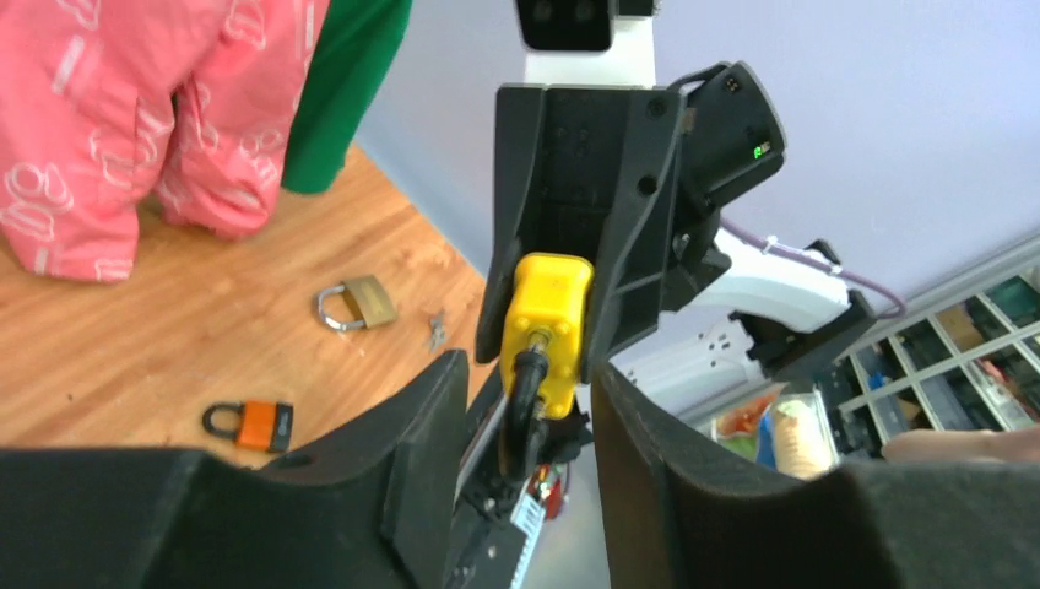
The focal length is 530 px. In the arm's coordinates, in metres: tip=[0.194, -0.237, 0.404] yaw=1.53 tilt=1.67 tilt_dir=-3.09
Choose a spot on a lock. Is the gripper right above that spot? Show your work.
Lock: pixel (261, 432)
Going straight down, the gripper lands at: (522, 369)
Gap right in the picture ≈ 0.001 m
Gap up in the picture ≈ 0.164 m (measured in the arm's xy plane; from this camera angle, the point appears below the landing spot)
Picture right, in the arm's axes = (cos(yaw), sin(yaw)) = (cos(1.53), sin(1.53)) = (0.041, 0.999)
Picture up, in the arm's axes = (-sin(yaw), cos(yaw)) = (-0.999, 0.041)
Move = gap right × picture right + gap up × picture up = 0.001 × (0.041, 0.999) + 0.164 × (-0.999, 0.041) = (-0.164, 0.008) m
Goal = tip + move = (0.194, -0.237) + (-0.164, 0.008) = (0.030, -0.229) m
Length of the move = √((-0.164)² + 0.008²) = 0.164 m
Lined up (within 0.02 m)? 0.164 ≥ 0.02, so no
